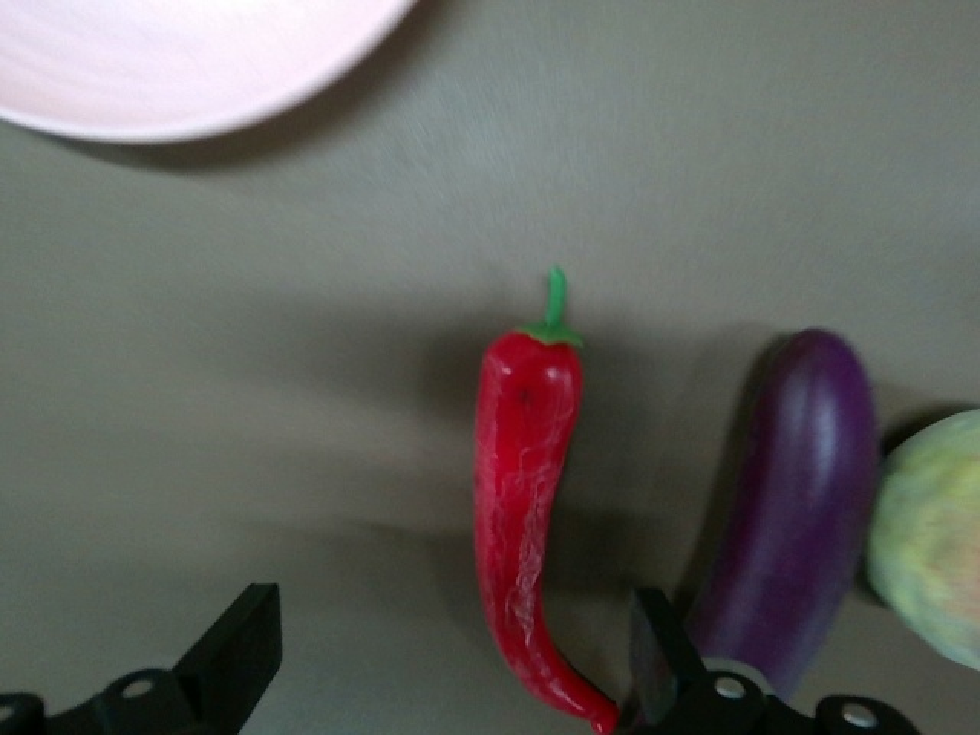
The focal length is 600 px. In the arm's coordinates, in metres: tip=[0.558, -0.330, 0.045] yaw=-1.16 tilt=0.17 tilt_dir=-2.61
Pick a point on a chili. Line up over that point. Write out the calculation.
Chili: pixel (524, 506)
Going straight down, the gripper lands at: (462, 511)
Gap right in the picture ~ 0.020 m
Gap up in the picture ~ 0.015 m
Picture right, in the arm's axes = (cos(yaw), sin(yaw)) = (cos(-1.16), sin(-1.16)) = (0.399, -0.917)
Picture up, in the arm's axes = (-sin(yaw), cos(yaw)) = (0.917, 0.399)
Move = gap right * picture right + gap up * picture up = 0.020 * (0.399, -0.917) + 0.015 * (0.917, 0.399) = (0.022, -0.012) m
Target = tip + move = (0.558, -0.330) + (0.022, -0.012) = (0.580, -0.342) m
Length of the move = sqrt(0.022**2 + (-0.012)**2) = 0.025 m
Lined up to begin with (within 0.02 m)? 0.025 >= 0.02, so no
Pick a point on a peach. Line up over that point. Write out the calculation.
Peach: pixel (934, 536)
Going straight down, the gripper lands at: (462, 511)
Gap right in the picture ~ 0.138 m
Gap up in the picture ~ 0.010 m (as if seen from straight overhead; perspective puts the point's pixel below the landing spot)
Picture right, in the arm's axes = (cos(yaw), sin(yaw)) = (cos(-1.16), sin(-1.16)) = (0.399, -0.917)
Picture up, in the arm's axes = (-sin(yaw), cos(yaw)) = (0.917, 0.399)
Move = gap right * picture right + gap up * picture up = 0.138 * (0.399, -0.917) + 0.010 * (0.917, 0.399) = (0.064, -0.123) m
Target = tip + move = (0.558, -0.330) + (0.064, -0.123) = (0.622, -0.453) m
Length of the move = sqrt(0.064**2 + (-0.123)**2) = 0.139 m
Lined up to begin with (within 0.02 m)? 0.139 >= 0.02, so no
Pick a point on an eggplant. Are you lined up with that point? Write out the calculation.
Eggplant: pixel (797, 506)
Going straight down, the gripper lands at: (462, 511)
Gap right in the picture ~ 0.103 m
Gap up in the picture ~ 0.015 m
Picture right, in the arm's axes = (cos(yaw), sin(yaw)) = (cos(-1.16), sin(-1.16)) = (0.399, -0.917)
Picture up, in the arm's axes = (-sin(yaw), cos(yaw)) = (0.917, 0.399)
Move = gap right * picture right + gap up * picture up = 0.103 * (0.399, -0.917) + 0.015 * (0.917, 0.399) = (0.055, -0.088) m
Target = tip + move = (0.558, -0.330) + (0.055, -0.088) = (0.613, -0.418) m
Length of the move = sqrt(0.055**2 + (-0.088)**2) = 0.104 m
Lined up (within 0.02 m)? 0.104 >= 0.02, so no
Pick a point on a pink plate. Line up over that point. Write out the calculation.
Pink plate: pixel (169, 62)
Going straight down, the gripper lands at: (462, 511)
Gap right in the picture ~ -0.080 m
Gap up in the picture ~ 0.147 m
Picture right, in the arm's axes = (cos(yaw), sin(yaw)) = (cos(-1.16), sin(-1.16)) = (0.399, -0.917)
Picture up, in the arm's axes = (-sin(yaw), cos(yaw)) = (0.917, 0.399)
Move = gap right * picture right + gap up * picture up = -0.080 * (0.399, -0.917) + 0.147 * (0.917, 0.399) = (0.103, 0.132) m
Target = tip + move = (0.558, -0.330) + (0.103, 0.132) = (0.661, -0.198) m
Length of the move = sqrt(0.103**2 + 0.132**2) = 0.167 m
Lined up to begin with (within 0.02 m)? 0.167 >= 0.02, so no
